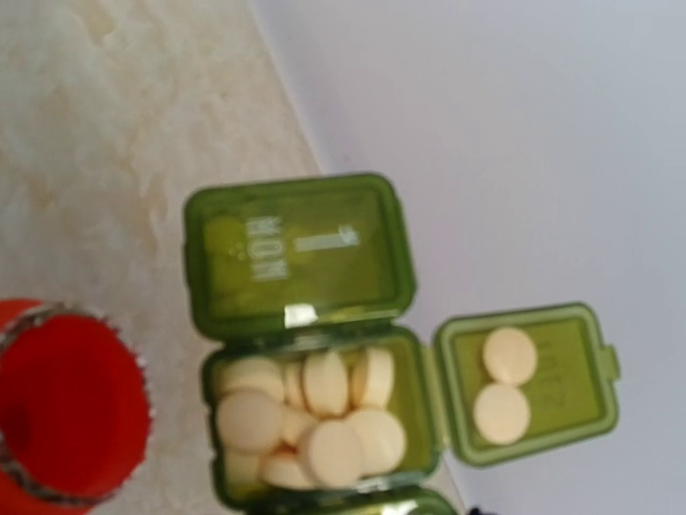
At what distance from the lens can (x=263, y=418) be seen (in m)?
0.088

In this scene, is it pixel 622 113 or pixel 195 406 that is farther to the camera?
pixel 622 113

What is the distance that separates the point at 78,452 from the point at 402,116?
0.410 meters

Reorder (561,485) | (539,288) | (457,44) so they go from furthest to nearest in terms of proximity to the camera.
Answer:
(561,485) → (539,288) → (457,44)

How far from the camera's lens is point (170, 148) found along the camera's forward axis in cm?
30.9

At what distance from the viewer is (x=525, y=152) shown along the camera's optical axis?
432mm

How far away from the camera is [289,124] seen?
1.460 feet

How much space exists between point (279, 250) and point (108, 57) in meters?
0.247

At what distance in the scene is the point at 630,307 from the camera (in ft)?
1.432

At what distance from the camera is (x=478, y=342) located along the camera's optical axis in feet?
0.326

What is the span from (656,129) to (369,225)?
1.284 feet

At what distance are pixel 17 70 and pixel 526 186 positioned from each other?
37.5 cm

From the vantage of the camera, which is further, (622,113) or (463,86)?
(463,86)

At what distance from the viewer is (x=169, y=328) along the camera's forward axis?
0.877 ft

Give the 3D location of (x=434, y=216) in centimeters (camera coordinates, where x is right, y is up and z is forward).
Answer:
(8.5, 3.7, 47.7)

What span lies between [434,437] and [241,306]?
0.041 meters

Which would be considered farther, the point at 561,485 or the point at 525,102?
the point at 561,485

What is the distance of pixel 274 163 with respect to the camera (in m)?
0.407

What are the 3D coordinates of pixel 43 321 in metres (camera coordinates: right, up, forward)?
(-0.059, -0.013, 0.102)

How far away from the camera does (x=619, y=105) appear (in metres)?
0.394

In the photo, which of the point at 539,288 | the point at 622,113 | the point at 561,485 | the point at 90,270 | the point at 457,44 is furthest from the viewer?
the point at 561,485

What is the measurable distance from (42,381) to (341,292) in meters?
0.061

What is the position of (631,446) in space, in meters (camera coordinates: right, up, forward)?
(0.282, -0.181, 0.470)
